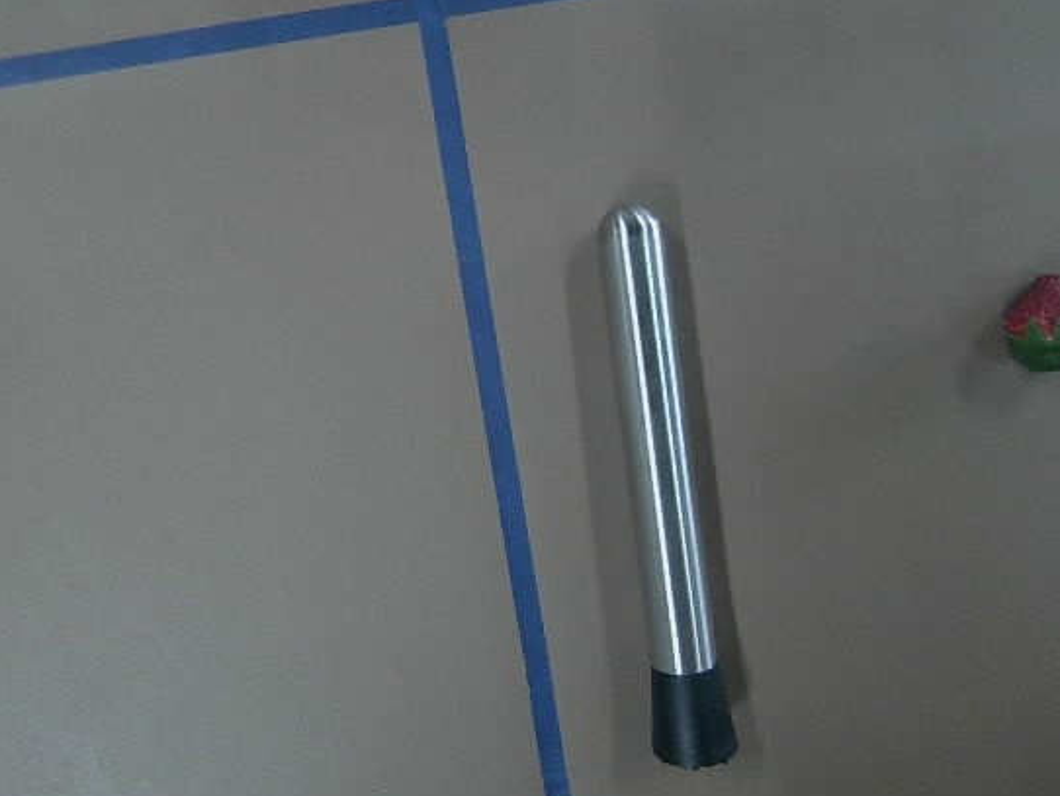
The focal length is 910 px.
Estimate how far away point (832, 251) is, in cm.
34.7
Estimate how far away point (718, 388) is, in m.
0.350
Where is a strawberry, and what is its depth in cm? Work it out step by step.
Pixel: (1049, 317)
Edge pixels: (1048, 274), (1048, 370)
Size in pixels = 370 − 274 = 96 px
Physical size ≈ 3.7 cm
Distance = focal length × physical size ÷ size in pixels = 910 × 3.7 ÷ 96 = 35.1 cm
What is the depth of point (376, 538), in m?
0.349
